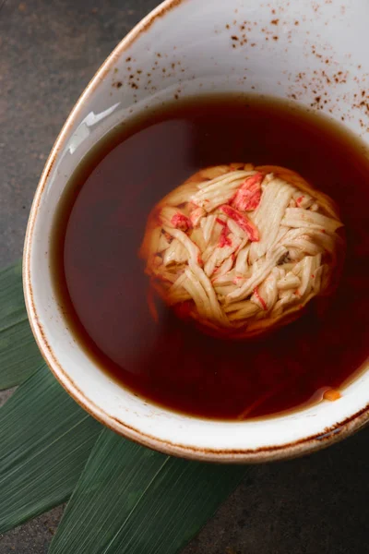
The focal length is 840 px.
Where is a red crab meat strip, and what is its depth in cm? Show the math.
Position in the image: (242, 222)
Opposite edges: (223, 204), (258, 238)
Apparent size = sqrt((258 - 223)^2 + (238 - 204)^2) = 49 px
Physical size ≈ 1.7 cm
Depth = focal length * physical size / apparent size = 840 * 1.7 / 49 = 29.1 cm
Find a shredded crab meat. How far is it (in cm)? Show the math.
Position in the image: (242, 247)
Opposite edges: (148, 262), (341, 234)
Apparent size = sqrt((341 - 148)^2 + (262 - 234)^2) = 195 px
Physical size ≈ 6.8 cm
Depth = focal length * physical size / apparent size = 840 * 6.8 / 195 = 29.3 cm
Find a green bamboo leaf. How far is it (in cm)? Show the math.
Position in the image: (139, 500)
Opposite edges: (62, 521), (244, 473)
Apparent size = sqrt((244 - 62)^2 + (521 - 473)^2) = 188 px
Physical size ≈ 7.2 cm
Depth = focal length * physical size / apparent size = 840 * 7.2 / 188 = 32.2 cm
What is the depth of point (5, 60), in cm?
37.3
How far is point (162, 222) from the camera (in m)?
0.30
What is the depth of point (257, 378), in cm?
30.3
